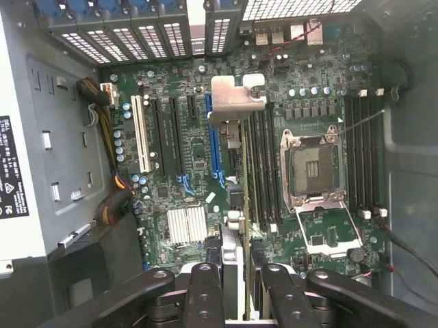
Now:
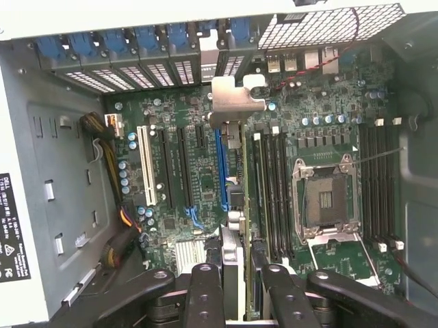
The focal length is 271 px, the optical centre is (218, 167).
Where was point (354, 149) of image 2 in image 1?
[339, 120]
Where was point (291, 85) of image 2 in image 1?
[278, 57]
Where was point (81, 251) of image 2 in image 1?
[76, 204]
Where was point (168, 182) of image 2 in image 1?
[161, 151]
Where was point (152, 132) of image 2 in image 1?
[145, 102]
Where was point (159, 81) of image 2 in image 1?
[151, 50]
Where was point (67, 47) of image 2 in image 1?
[63, 7]
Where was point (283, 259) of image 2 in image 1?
[272, 225]
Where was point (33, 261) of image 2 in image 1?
[32, 200]
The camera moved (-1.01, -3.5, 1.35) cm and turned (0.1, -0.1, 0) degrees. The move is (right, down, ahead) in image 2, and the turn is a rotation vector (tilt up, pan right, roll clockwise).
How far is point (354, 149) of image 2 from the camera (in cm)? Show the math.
In image 1: (339, 120)
Lens distortion: small
Without the rotation = (339, 120) rotated by (-0.1, 0.1, 0) degrees = (340, 120)
Parallax in y = 120 − 149 = -29 px
Pixels from centre = 120 − 167 = -47 px
Depth = (focal length × move down − pixels from centre × move ahead) / parallax = (271 × (-3.5) − (-47) × 1.35) / (-29) = (-948.5 − (-63.45)) / (-29) = -885.05 / (-29) = 30.5 cm
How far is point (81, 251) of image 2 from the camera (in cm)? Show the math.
In image 1: (76, 204)
Lens distortion: small
Without the rotation = (76, 204) rotated by (-0.1, 0.1, 0) degrees = (77, 204)
Parallax in y = 204 − 251 = -47 px
Pixels from centre = 204 − 167 = 37 px
Depth = (focal length × move down − pixels from centre × move ahead) / parallax = (271 × (-3.5) − 37 × 1.35) / (-47) = (-948.5 − 49.95) / (-47) = -998.45 / (-47) = 21.2 cm
